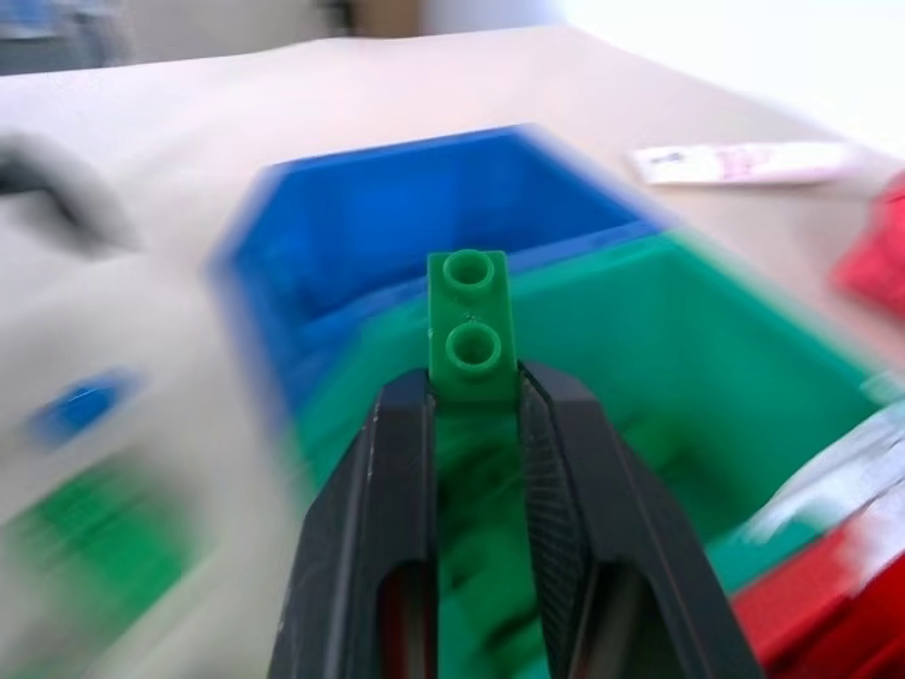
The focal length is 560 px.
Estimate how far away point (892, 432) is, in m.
0.157
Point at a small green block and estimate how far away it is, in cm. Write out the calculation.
Position in the image: (470, 310)
Edges: (429, 329), (513, 327)
Size in the image = sqrt((513 - 429)**2 + (329 - 327)**2) = 84 px
Actual size ~ 1.5 cm
Depth = focal length * actual size / size in the image = 560 * 1.5 / 84 = 10.0 cm
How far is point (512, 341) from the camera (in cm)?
9.8
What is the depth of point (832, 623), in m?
0.139
